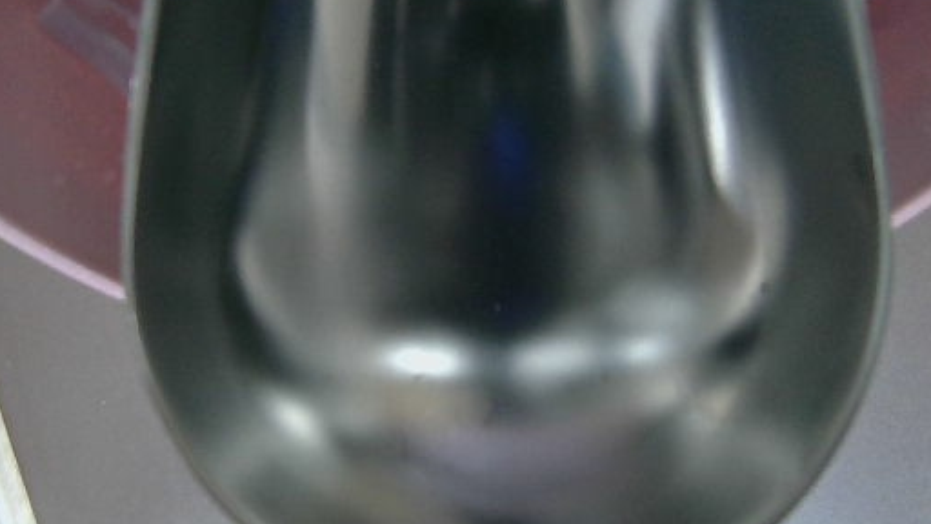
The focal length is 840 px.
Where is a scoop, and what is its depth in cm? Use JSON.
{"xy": [508, 248], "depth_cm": 9.5}
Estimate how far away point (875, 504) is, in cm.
32.4
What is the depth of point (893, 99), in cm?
13.4
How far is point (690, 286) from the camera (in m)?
0.100
